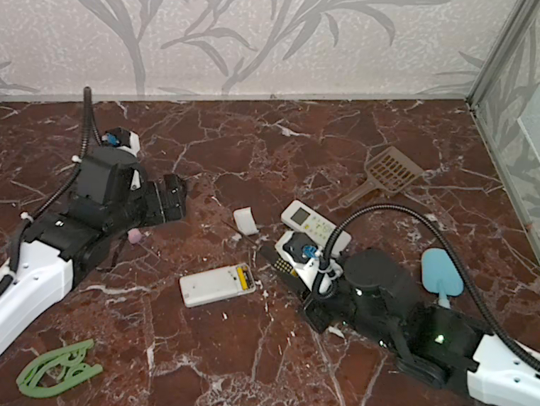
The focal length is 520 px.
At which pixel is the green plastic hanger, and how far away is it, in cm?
(58, 370), 85.3 cm
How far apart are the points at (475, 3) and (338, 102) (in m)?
0.353
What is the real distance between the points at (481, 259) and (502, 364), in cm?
49.8
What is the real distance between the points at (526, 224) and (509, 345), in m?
0.648
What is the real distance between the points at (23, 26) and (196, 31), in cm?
37.7
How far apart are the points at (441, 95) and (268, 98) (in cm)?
43.2
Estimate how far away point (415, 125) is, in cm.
120.7
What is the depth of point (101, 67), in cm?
122.3
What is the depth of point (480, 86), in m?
1.242
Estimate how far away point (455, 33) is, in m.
1.163
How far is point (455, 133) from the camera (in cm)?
119.1
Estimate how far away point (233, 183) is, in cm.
109.8
